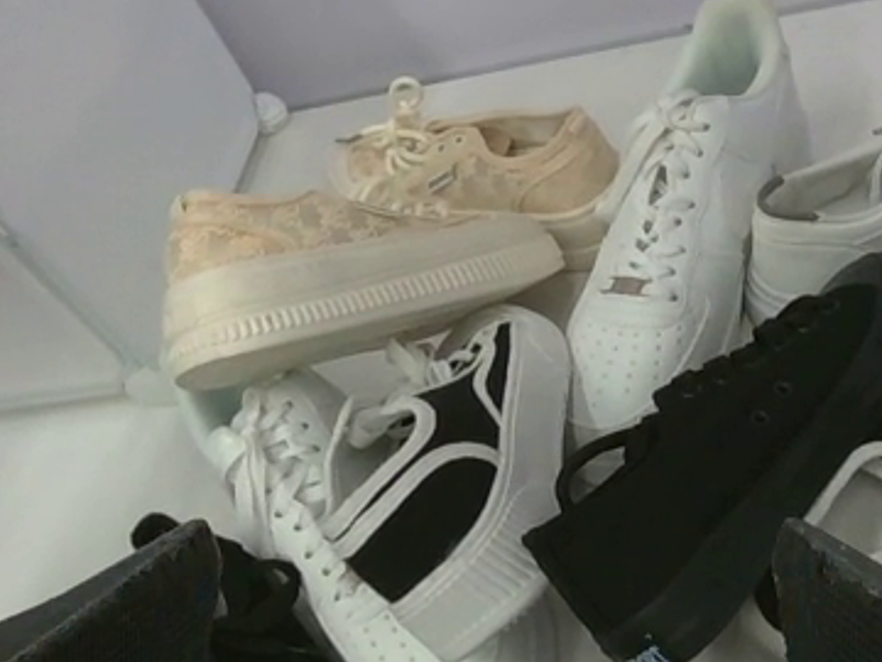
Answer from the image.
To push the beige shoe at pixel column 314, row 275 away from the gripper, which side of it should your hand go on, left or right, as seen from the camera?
Right.
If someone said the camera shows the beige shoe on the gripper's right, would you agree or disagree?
Disagree.
